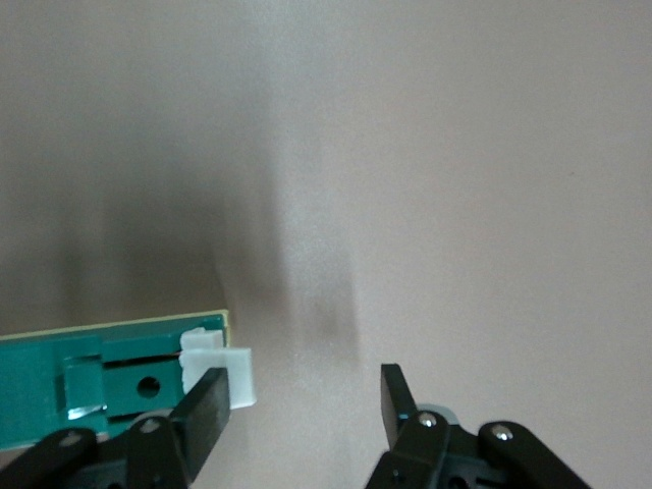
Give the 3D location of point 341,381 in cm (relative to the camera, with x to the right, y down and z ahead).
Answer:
(0.7, 7.6, 22.1)

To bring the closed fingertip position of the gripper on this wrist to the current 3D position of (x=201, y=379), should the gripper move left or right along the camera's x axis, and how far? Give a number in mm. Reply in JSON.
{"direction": "left", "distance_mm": 37}

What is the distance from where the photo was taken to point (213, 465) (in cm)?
20.7

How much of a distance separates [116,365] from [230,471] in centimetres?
9.4

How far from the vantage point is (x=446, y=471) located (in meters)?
0.10

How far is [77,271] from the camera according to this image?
0.20 meters

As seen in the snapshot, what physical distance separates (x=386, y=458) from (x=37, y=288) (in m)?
0.19

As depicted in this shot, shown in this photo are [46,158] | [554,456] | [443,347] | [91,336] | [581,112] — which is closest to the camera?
[554,456]

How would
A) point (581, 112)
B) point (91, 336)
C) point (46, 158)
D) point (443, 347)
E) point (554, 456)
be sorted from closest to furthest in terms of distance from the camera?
1. point (554, 456)
2. point (91, 336)
3. point (46, 158)
4. point (443, 347)
5. point (581, 112)

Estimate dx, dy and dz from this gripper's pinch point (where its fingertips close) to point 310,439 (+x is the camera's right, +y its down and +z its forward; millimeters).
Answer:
(1, 47, 53)

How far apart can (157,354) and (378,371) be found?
0.397 ft

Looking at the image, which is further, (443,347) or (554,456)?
(443,347)

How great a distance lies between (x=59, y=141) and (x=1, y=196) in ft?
0.12

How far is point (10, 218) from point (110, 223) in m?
0.04

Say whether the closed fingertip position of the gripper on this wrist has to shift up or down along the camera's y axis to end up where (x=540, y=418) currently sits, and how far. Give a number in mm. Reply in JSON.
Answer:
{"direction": "down", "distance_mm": 48}

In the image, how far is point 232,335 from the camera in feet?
0.69

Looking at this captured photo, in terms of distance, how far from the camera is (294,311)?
216 millimetres

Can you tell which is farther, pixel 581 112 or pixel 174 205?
pixel 581 112

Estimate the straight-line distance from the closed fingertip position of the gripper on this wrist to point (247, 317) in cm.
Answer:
6.2

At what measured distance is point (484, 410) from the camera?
0.24 metres

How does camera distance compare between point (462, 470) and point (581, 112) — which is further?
point (581, 112)

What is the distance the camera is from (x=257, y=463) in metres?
0.21

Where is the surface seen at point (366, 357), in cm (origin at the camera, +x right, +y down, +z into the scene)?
(2.1, 6.3, 22.3)

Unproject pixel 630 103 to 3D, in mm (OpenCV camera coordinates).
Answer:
(201, -95, 260)

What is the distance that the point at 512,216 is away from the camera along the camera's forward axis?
242 mm

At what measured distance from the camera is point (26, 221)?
19.2 cm
